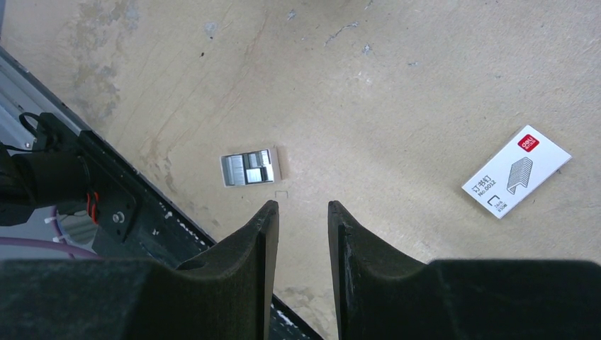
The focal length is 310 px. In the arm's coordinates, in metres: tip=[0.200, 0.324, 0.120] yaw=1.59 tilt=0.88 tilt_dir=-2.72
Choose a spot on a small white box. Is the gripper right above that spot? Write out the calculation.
Small white box: at (531, 157)
Spot straight below the gripper: (362, 180)
Gap right in the picture: about 0.108 m
Gap up in the picture: about 0.023 m
Picture right, in the arm's axes = (cos(yaw), sin(yaw)) = (cos(1.59), sin(1.59)) = (-0.019, 1.000)
Picture up, in the arm's axes = (-sin(yaw), cos(yaw)) = (-1.000, -0.019)
Move = gap right * picture right + gap up * picture up = 0.108 * (-0.019, 1.000) + 0.023 * (-1.000, -0.019) = (-0.025, 0.108) m
Goal = tip + move = (0.200, 0.324) + (-0.025, 0.108) = (0.175, 0.432) m
Length of the move = sqrt((-0.025)^2 + 0.108^2) = 0.111 m
Lined up (within 0.02 m)? 0.111 >= 0.02, so no
